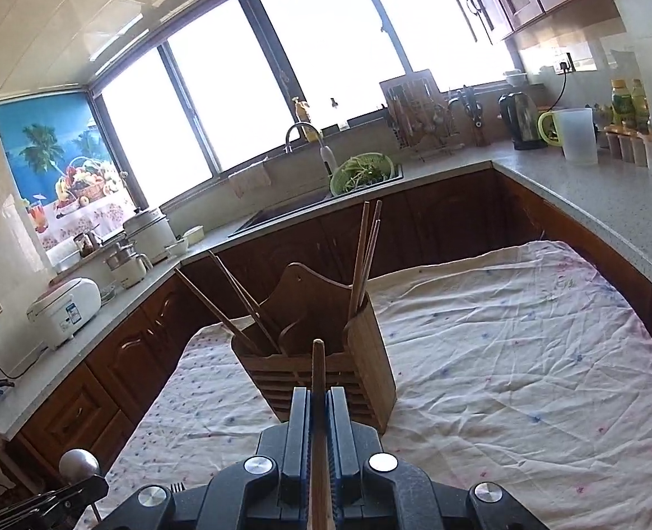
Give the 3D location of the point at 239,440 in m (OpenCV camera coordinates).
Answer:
(-0.112, 0.224, 0.393)

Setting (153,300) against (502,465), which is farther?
(153,300)

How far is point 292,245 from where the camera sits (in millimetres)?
1404

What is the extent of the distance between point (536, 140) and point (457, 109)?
17.61 inches

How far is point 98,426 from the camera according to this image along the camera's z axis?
0.881 m

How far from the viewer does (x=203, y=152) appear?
205.3cm

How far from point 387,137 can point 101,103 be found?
2.057m

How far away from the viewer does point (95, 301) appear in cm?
125.6

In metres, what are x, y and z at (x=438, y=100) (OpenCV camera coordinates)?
(0.514, -0.771, 1.404)

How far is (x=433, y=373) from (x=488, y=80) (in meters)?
1.826

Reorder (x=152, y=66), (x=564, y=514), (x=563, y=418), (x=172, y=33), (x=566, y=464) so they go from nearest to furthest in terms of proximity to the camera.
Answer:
(x=564, y=514) < (x=566, y=464) < (x=563, y=418) < (x=172, y=33) < (x=152, y=66)

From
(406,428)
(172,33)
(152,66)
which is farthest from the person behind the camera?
(152,66)

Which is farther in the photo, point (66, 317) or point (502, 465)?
point (66, 317)

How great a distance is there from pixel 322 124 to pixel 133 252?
117.7 cm

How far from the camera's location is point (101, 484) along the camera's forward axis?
0.178m

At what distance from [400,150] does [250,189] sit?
2.802 ft

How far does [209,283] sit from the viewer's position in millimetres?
1549

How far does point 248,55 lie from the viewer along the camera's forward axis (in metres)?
1.779

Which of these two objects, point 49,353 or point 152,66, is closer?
point 49,353

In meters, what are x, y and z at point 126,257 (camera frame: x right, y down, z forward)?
(-0.957, -0.058, 1.466)

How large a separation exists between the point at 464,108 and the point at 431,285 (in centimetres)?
121.7

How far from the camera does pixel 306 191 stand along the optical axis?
184.8 cm

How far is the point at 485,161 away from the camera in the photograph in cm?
111.8
